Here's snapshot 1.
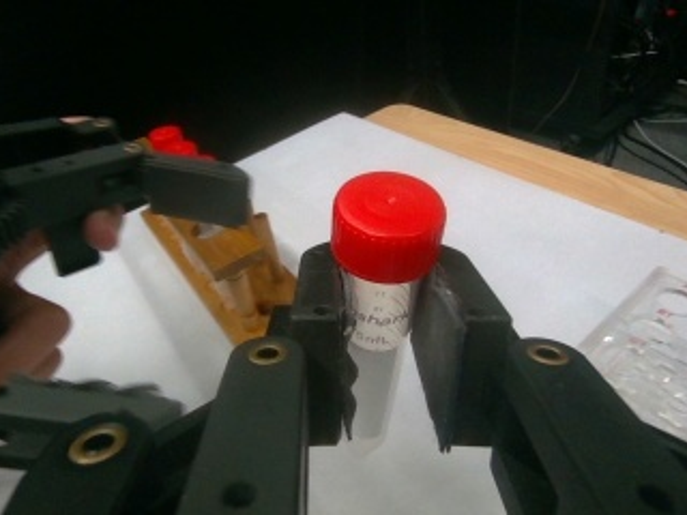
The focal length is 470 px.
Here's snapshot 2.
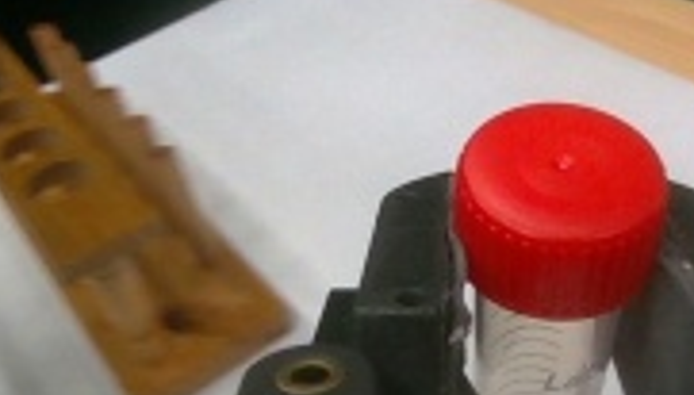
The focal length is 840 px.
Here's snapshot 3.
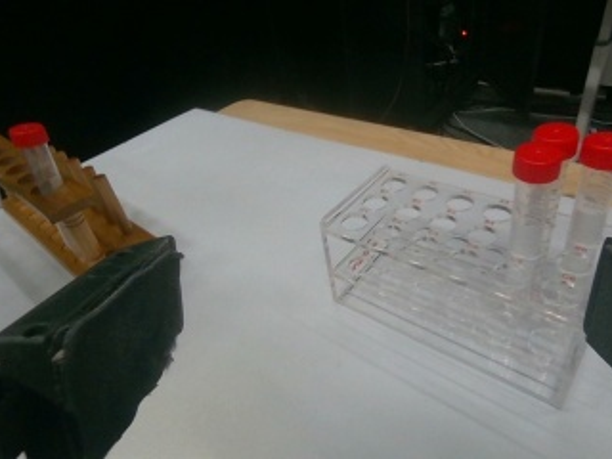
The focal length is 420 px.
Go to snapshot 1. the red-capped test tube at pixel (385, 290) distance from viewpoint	0.077 m
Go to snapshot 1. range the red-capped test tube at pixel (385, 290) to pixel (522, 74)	1.550 m
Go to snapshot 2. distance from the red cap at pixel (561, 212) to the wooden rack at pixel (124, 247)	0.222 m
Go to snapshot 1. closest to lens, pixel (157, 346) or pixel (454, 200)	Pixel (157, 346)
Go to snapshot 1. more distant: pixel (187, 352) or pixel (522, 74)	Pixel (522, 74)
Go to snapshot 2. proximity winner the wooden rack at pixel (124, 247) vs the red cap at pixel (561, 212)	The red cap
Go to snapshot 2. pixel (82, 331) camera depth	0.370 m
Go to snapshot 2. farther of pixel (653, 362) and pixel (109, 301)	Pixel (109, 301)
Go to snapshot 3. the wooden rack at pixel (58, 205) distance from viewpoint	0.305 m
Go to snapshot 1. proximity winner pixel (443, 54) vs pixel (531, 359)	Pixel (531, 359)
